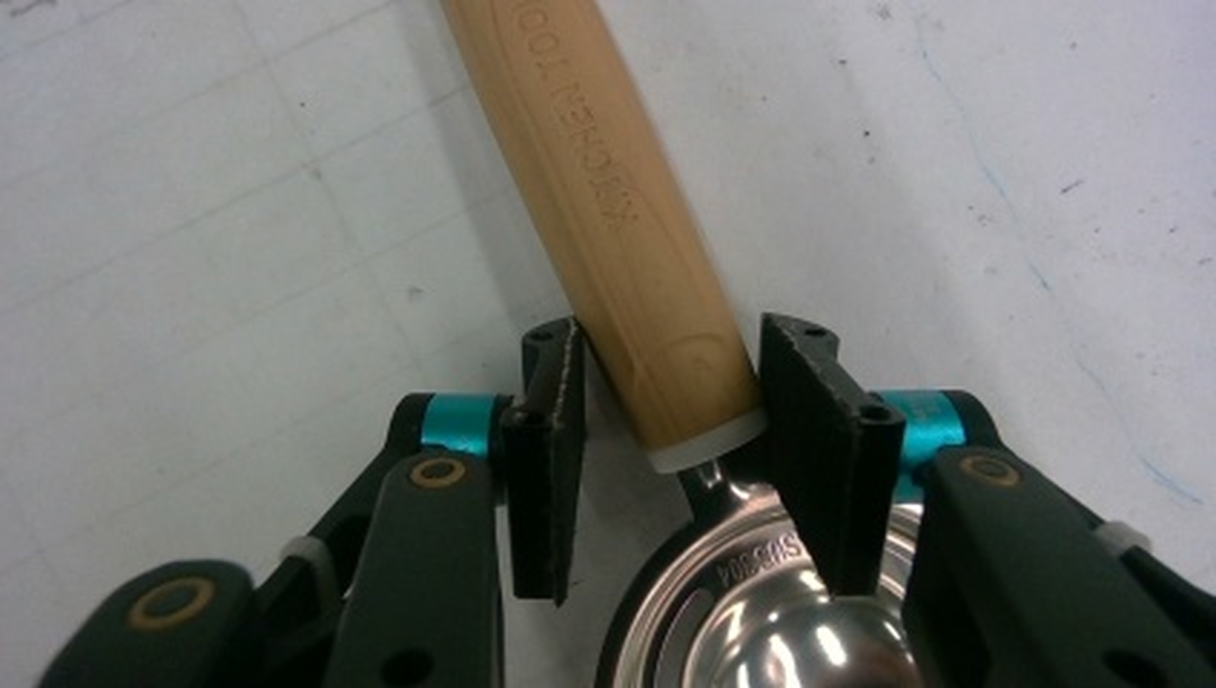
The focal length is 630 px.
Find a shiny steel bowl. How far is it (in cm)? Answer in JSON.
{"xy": [775, 614], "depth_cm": 10.0}
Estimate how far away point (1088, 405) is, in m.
0.12
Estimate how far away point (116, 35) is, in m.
0.11
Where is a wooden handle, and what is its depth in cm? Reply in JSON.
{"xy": [586, 159], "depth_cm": 9.6}
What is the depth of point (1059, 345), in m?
0.12
